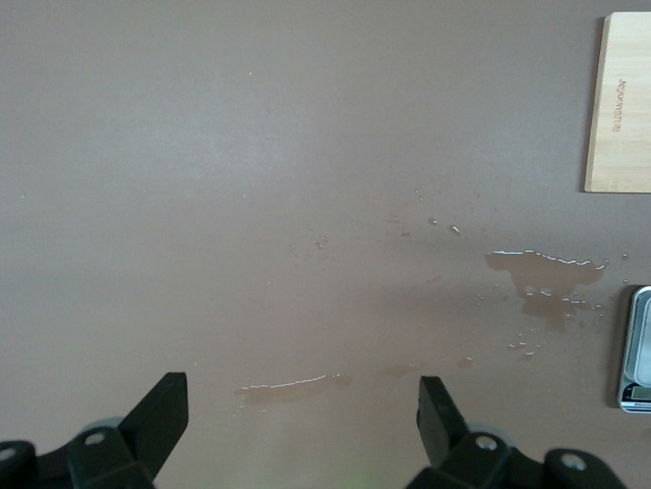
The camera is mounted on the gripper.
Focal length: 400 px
Q1. which one is more distant pixel 401,36 or pixel 348,402
Tell me briefly.
A1. That's pixel 348,402.

Q2. Where along the depth axis is pixel 618,338, counting from the camera? Tell me briefly.
A2. Depth: 61.4 cm.

Q3. Let me know the depth of pixel 517,412. Tell me briefly.
A3. About 63.9 cm.

